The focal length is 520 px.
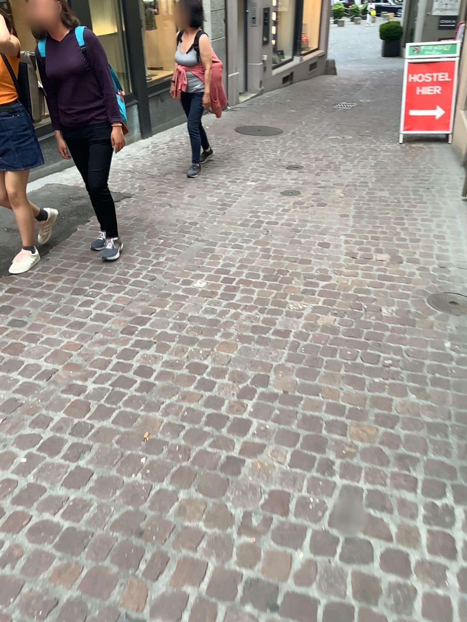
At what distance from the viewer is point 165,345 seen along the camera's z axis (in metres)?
2.68

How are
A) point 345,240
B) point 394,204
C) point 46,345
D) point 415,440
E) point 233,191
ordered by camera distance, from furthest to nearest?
1. point 233,191
2. point 394,204
3. point 345,240
4. point 46,345
5. point 415,440

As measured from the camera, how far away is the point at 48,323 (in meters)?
2.87

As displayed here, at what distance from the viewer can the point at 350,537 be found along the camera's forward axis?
1.65 m

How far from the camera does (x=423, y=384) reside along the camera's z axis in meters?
2.34

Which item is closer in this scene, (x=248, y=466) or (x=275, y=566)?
(x=275, y=566)

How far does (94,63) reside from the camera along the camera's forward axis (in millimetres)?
3146

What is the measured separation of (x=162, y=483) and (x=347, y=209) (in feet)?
10.8

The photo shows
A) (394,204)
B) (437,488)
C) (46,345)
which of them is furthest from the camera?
(394,204)

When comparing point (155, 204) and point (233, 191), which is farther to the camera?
point (233, 191)

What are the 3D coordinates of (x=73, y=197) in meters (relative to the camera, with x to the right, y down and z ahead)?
(-1.45, -0.98, 4.69)

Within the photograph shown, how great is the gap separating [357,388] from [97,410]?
115 cm

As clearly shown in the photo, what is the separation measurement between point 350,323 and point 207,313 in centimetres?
80

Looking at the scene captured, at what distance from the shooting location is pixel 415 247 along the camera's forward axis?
375 cm

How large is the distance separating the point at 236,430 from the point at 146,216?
8.78 feet

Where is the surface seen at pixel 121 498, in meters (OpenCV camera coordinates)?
(-0.39, 0.68, 1.80)

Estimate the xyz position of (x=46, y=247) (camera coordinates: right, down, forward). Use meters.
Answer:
(-1.36, -0.41, 3.78)

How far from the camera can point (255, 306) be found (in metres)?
3.03

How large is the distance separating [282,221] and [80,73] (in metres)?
1.90

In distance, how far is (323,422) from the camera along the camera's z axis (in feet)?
7.00

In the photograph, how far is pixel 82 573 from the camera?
156cm

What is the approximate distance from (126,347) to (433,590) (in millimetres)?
1729

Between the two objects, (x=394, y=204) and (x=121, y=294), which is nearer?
(x=121, y=294)
